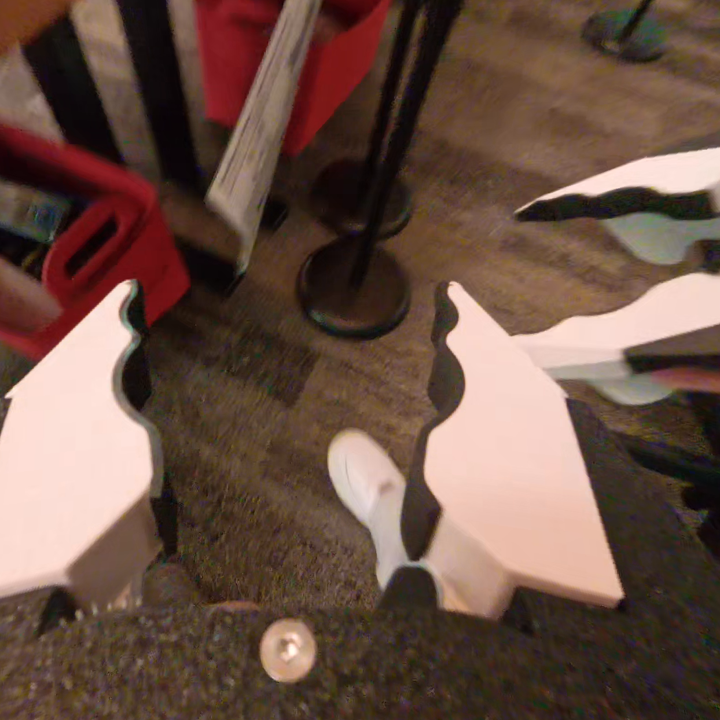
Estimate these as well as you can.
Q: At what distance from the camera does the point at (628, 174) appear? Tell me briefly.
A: 9.1 in.
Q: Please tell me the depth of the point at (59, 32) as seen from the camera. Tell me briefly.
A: I'd say 21.5 in.
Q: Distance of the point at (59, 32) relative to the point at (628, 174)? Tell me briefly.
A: Approximately 27.9 in.
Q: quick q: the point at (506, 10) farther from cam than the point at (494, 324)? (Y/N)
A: Y
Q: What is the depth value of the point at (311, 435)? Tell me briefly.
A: I'd say 34.3 in.
